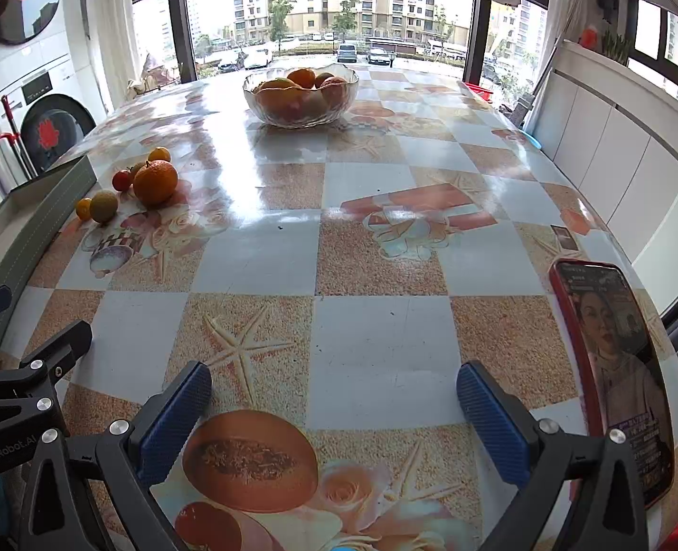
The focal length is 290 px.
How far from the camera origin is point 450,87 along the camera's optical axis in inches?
16.49

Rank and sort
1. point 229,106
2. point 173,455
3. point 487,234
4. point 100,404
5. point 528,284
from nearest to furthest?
point 173,455 → point 100,404 → point 528,284 → point 487,234 → point 229,106

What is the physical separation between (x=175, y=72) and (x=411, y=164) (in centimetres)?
173.3

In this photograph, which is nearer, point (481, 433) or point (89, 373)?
point (481, 433)

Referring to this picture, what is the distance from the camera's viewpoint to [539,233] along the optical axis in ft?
0.57

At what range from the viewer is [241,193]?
0.639 ft

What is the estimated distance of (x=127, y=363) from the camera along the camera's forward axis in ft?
0.36

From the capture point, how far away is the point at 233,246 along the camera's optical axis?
6.32 inches

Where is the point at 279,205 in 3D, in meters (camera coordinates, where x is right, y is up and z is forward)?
(-0.038, 0.045, 0.184)

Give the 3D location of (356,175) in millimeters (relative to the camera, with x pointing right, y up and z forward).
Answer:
(13, 75, 209)

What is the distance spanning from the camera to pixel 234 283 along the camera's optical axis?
0.14m

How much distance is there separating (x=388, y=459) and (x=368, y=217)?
134 millimetres

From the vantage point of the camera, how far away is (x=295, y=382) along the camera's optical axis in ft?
0.37

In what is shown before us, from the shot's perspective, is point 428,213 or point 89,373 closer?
point 89,373

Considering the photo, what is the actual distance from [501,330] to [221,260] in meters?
0.15

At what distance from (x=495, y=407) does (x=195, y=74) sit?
2.06 meters

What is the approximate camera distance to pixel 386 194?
193mm

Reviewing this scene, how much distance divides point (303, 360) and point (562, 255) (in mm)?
185

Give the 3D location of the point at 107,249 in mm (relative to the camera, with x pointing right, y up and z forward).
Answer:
(-167, 20, 161)

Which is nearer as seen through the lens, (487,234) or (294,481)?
(294,481)

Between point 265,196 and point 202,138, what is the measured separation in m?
0.16

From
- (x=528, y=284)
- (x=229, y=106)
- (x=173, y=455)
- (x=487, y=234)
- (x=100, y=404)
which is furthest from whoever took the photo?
(x=229, y=106)

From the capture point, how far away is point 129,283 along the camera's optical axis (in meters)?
0.14
